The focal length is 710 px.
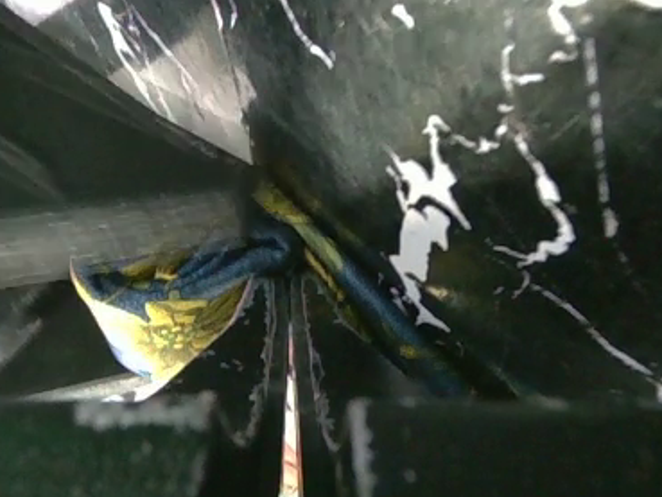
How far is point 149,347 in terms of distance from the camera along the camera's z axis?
145 millimetres

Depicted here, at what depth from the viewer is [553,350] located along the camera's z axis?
0.282 feet

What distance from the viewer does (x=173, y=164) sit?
116 mm

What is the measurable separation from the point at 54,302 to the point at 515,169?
144mm

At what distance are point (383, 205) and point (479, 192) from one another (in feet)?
0.086

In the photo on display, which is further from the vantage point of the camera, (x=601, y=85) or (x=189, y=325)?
(x=189, y=325)

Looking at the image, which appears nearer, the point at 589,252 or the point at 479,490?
the point at 479,490

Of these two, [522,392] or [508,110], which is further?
[522,392]

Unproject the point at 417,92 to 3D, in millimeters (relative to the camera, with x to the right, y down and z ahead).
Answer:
(9, -16, 70)

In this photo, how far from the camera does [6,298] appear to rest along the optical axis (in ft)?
0.576

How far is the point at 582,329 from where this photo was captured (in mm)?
76

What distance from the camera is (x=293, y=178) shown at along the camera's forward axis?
125mm

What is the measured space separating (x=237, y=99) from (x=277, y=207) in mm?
26

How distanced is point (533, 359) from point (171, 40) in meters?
0.087

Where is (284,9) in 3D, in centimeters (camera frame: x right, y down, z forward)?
(-0.6, -2.9, 8.2)

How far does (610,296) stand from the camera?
0.067 m

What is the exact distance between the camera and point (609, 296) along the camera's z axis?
0.221ft

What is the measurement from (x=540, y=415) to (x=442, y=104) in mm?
40

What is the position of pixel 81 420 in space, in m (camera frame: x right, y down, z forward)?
(-0.012, 0.008, 0.034)

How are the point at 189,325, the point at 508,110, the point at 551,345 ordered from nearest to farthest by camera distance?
the point at 508,110
the point at 551,345
the point at 189,325

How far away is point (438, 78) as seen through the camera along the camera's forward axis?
65mm

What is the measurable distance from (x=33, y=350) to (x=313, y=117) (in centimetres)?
11.0

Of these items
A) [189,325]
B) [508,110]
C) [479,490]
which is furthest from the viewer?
[189,325]
